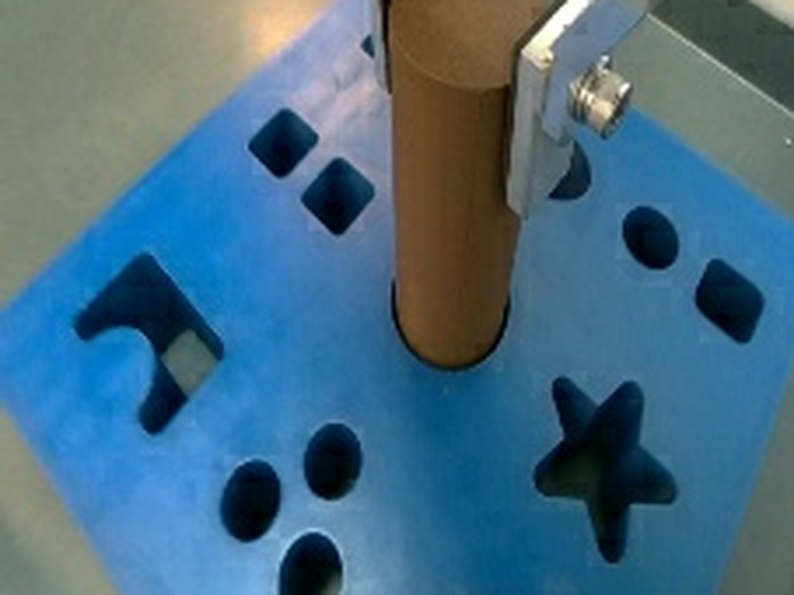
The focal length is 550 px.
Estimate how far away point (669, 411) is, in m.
0.184
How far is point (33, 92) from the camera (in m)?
0.304
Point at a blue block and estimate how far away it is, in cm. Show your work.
Position in the image: (435, 512)
Opposite edges: (79, 242), (730, 544)
Size in pixels = √((730 − 79)² + (544 − 242)²) = 718 px
True size ≈ 23.9 cm
Depth = focal length × true size / size in pixels = 550 × 23.9 / 718 = 18.3 cm
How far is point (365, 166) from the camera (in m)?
0.224
